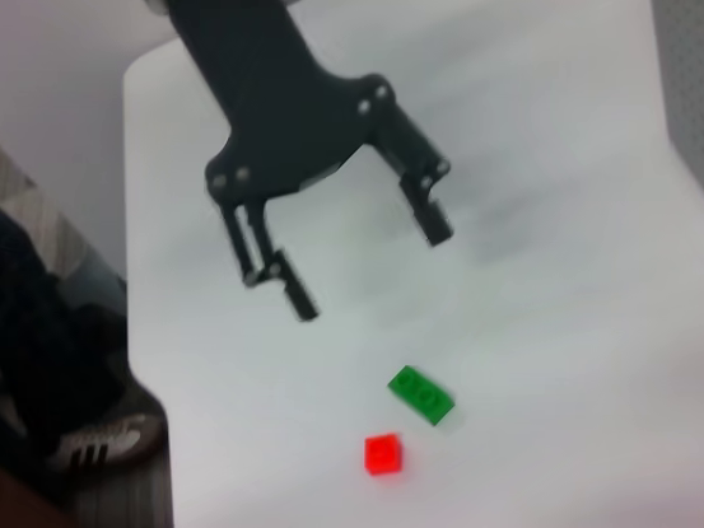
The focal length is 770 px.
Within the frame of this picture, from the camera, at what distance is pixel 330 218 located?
50.2cm

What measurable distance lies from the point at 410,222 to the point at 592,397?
16.4cm

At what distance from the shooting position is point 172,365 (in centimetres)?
47.3

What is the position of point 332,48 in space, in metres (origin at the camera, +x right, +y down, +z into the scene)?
(-0.016, -0.176, 0.631)

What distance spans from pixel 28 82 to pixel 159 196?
26.9cm

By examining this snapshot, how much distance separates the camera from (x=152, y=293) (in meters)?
0.52

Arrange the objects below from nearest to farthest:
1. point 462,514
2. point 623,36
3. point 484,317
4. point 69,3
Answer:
point 462,514 → point 484,317 → point 623,36 → point 69,3

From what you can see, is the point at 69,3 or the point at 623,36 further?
the point at 69,3

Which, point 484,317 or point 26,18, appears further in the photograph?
point 26,18

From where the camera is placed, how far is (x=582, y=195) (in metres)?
0.43

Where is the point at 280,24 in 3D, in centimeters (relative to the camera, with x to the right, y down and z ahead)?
(-2.8, -9.3, 30.1)

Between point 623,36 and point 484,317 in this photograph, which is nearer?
point 484,317

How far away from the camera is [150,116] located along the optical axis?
675 mm

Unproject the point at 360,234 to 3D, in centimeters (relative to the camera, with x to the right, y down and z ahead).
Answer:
(0.6, -1.8, 48.2)

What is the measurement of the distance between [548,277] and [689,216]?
77 millimetres

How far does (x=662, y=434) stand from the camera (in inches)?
13.13

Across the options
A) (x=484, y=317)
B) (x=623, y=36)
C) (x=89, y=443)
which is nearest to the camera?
(x=484, y=317)

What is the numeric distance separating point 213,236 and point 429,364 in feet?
0.68

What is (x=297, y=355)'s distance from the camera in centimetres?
43.9

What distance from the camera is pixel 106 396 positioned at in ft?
4.84

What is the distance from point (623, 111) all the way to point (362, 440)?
251 mm

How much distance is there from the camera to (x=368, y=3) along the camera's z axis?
0.66 metres

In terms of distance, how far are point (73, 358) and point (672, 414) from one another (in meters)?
1.27
